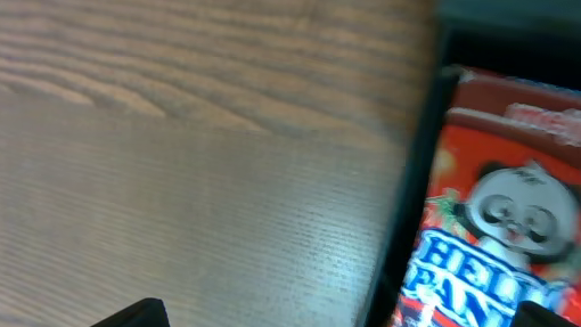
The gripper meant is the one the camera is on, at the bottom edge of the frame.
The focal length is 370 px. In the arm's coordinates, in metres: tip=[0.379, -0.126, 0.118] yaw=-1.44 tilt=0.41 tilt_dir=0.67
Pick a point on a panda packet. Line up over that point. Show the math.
Panda packet: pixel (541, 147)
Spot straight below the gripper: (380, 225)
Gap right in the picture ≈ 0.059 m
Gap up in the picture ≈ 0.045 m
Picture right, in the arm's axes = (cos(yaw), sin(yaw)) = (cos(-1.44), sin(-1.44)) = (0.130, -0.991)
Picture up, in the arm's axes = (-sin(yaw), cos(yaw)) = (0.991, 0.130)
Move = gap right × picture right + gap up × picture up = 0.059 × (0.130, -0.991) + 0.045 × (0.991, 0.130) = (0.052, -0.053) m
Goal = tip + move = (0.379, -0.126) + (0.052, -0.053) = (0.431, -0.179) m
Length of the move = √(0.052² + (-0.053)²) = 0.074 m
Already lined up (within 0.02 m)? 0.074 ≥ 0.02, so no
